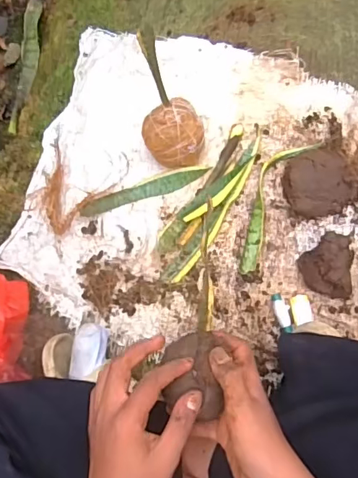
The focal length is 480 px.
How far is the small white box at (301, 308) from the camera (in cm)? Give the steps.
Opposite edges: (298, 294), (305, 324)
Physical span ≈ 4.3 cm
Apparent span = √((305 − 298)² + (324 − 294)²) = 31 px
Distance = focal length × physical span ÷ apparent span = 480 × 4.3 ÷ 31 = 66.6 cm
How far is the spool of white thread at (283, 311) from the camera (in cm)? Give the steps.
Opposite edges: (277, 294), (286, 332)
Physical span ≈ 5.5 cm
Apparent span = √((286 − 277)² + (332 − 294)²) = 39 px
Distance = focal length × physical span ÷ apparent span = 480 × 5.5 ÷ 39 = 67.7 cm
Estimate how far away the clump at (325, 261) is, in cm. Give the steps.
Opposite edges: (331, 231), (332, 299)
Physical span ≈ 9.6 cm
Apparent span = √((332 − 331)² + (299 − 231)²) = 68 px
Distance = focal length × physical span ÷ apparent span = 480 × 9.6 ÷ 68 = 67.8 cm
